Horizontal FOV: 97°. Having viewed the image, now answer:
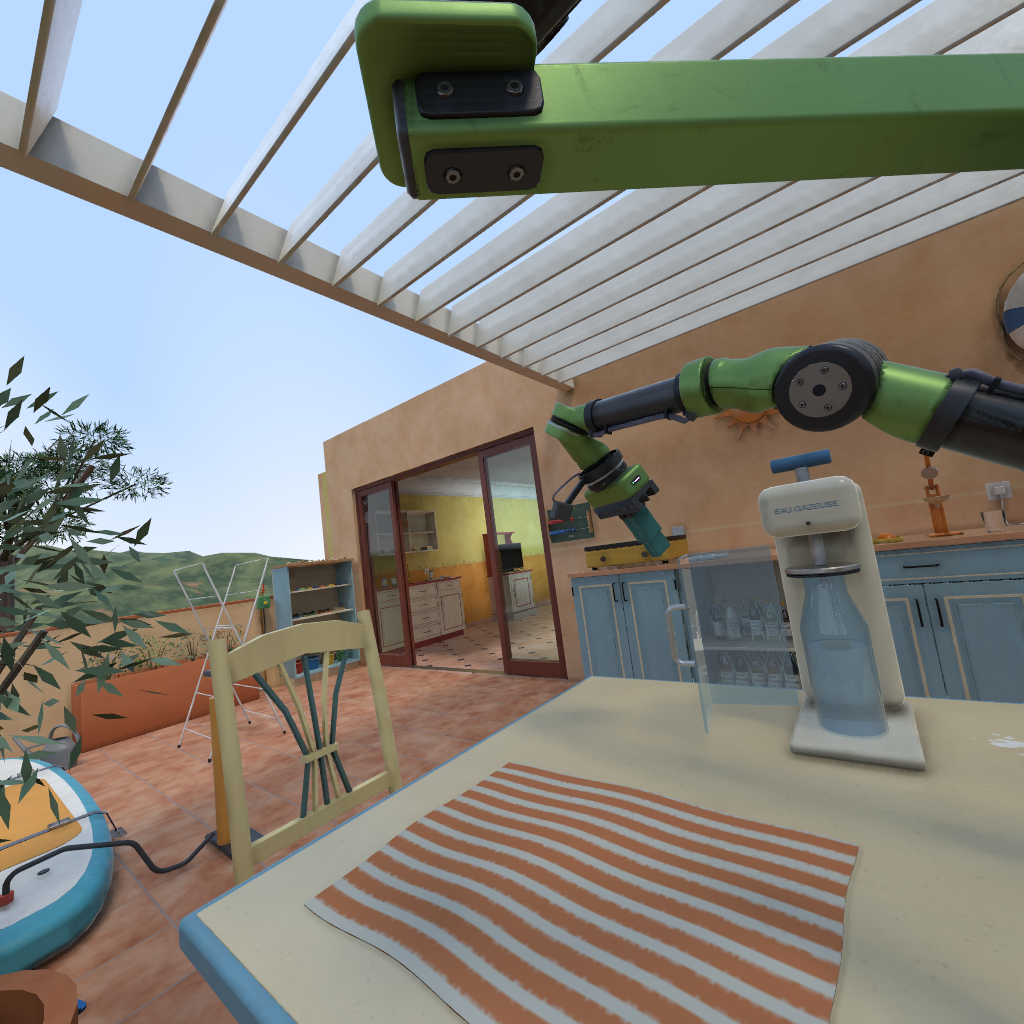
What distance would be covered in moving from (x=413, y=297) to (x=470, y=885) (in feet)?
8.185

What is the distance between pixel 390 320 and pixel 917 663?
2.919 meters

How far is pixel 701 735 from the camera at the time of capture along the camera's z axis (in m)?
0.657

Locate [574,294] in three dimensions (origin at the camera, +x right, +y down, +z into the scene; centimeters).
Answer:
(31.7, -110.2, 229.0)

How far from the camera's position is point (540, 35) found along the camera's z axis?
0.229 meters

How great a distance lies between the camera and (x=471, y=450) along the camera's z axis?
4.408 metres

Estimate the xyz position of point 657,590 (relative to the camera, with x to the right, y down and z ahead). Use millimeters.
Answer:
(855, 461, 2656)

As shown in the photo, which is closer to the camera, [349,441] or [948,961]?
[948,961]

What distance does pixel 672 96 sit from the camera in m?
0.164

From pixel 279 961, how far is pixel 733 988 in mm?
335

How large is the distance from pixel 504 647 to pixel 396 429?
2649 mm

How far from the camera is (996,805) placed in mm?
427

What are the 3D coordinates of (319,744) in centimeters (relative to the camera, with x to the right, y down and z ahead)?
(-43.5, 52.5, 102.1)

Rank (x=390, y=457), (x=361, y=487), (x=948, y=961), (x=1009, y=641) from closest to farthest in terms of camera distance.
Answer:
(x=948, y=961), (x=1009, y=641), (x=390, y=457), (x=361, y=487)

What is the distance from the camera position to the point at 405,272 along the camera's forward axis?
2065 mm

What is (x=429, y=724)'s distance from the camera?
3.094 meters

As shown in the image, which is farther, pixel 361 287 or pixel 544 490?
pixel 544 490

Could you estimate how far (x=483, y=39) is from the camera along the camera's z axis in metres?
0.147

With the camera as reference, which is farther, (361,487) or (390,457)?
(361,487)

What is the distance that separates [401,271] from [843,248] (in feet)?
6.938

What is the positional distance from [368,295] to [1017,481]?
321.7 cm

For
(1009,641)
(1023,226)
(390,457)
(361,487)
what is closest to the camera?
(1009,641)

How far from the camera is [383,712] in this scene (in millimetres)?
1152
